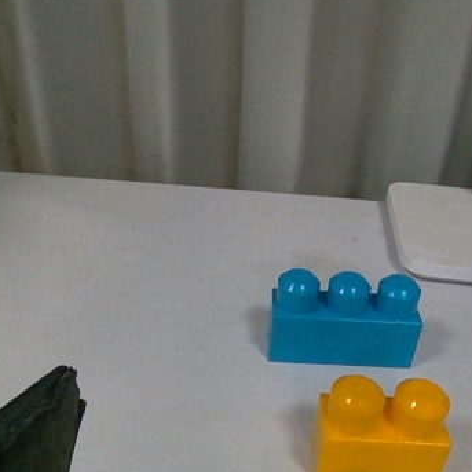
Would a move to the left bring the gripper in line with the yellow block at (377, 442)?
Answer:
No.
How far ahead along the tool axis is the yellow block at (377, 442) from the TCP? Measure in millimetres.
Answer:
Around 120 millimetres.
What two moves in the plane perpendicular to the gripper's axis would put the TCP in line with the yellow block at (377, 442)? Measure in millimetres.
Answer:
54 millimetres to the right, 138 millimetres down.
